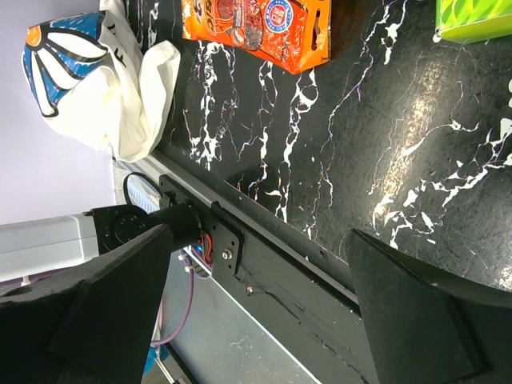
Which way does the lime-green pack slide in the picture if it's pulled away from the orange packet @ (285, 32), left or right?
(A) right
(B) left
A
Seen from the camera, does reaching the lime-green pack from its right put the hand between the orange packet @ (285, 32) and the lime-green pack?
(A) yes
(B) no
B
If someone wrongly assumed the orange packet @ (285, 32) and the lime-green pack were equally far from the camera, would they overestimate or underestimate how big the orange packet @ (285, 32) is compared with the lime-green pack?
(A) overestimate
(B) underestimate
B
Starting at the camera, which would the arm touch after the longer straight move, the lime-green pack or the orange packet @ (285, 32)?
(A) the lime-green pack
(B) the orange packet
B
